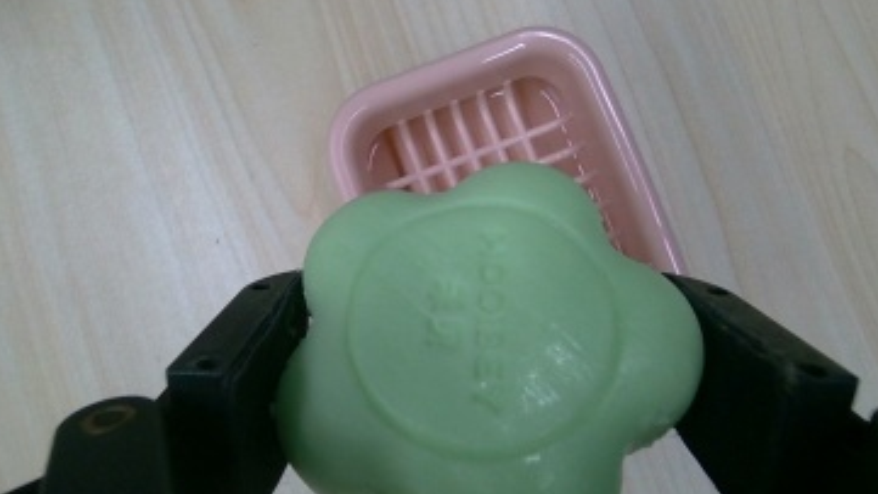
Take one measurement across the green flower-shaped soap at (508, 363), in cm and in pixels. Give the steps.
True size ≈ 5.5 cm
Endpoints: (304, 282), (670, 427)
Size in pixels = sqrt((670 - 304)^2 + (427 - 282)^2) = 394 px
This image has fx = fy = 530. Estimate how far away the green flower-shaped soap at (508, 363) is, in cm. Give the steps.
Depth = focal length * true size / size in pixels = 530 * 5.5 / 394 = 7.4 cm
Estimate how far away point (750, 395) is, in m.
0.071
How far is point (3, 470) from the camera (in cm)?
18.2
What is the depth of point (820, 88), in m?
0.182
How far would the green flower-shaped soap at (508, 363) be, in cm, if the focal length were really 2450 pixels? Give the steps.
Depth = focal length * true size / size in pixels = 2450 * 5.5 / 394 = 34.2 cm
